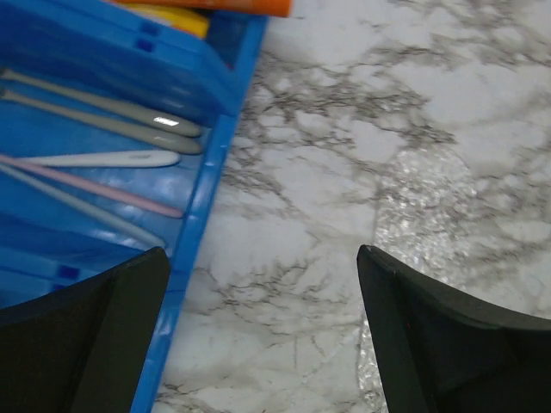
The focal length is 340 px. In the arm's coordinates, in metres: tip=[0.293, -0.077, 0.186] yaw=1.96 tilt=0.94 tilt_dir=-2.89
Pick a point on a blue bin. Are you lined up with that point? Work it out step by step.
Blue bin: at (95, 46)
Spot straight below the gripper: (233, 240)
Error right in the picture: about -0.094 m
Error up in the picture: about 0.124 m
Picture right, in the arm's axes = (cos(yaw), sin(yaw)) = (cos(1.96), sin(1.96)) = (-0.379, 0.925)
Picture up, in the arm's axes = (-sin(yaw), cos(yaw)) = (-0.925, -0.379)
Move = error right * picture right + error up * picture up = -0.094 * (-0.379, 0.925) + 0.124 * (-0.925, -0.379) = (-0.079, -0.134) m
Target = tip + move = (0.293, -0.077) + (-0.079, -0.134) = (0.214, -0.211) m
Distance to move = sqrt((-0.079)^2 + (-0.134)^2) = 0.156 m
Lined up (within 0.02 m)? 0.156 >= 0.02, so no
